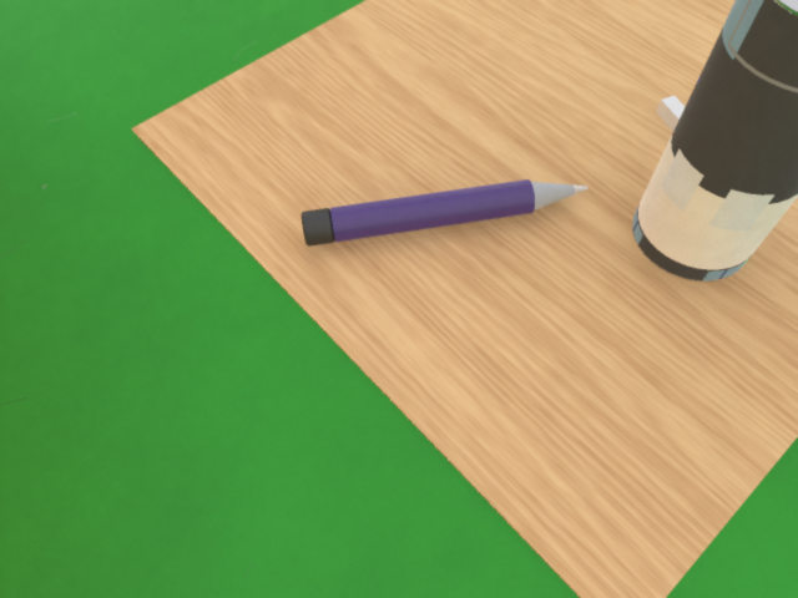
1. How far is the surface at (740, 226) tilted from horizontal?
90 degrees
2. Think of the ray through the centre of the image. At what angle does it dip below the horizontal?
59 degrees
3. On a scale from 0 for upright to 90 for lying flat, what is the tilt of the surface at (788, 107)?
0 degrees
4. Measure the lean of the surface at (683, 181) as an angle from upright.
0 degrees
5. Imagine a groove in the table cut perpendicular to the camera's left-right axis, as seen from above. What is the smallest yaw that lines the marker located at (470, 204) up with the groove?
82 degrees
